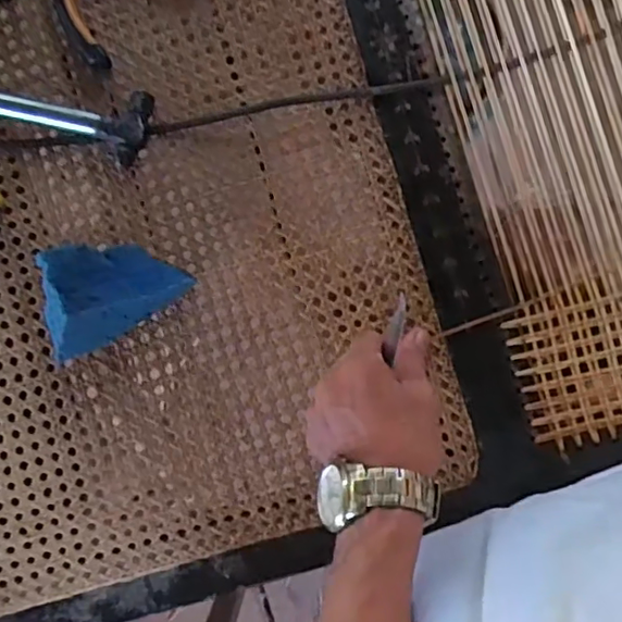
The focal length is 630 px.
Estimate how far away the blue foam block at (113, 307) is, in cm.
45.7
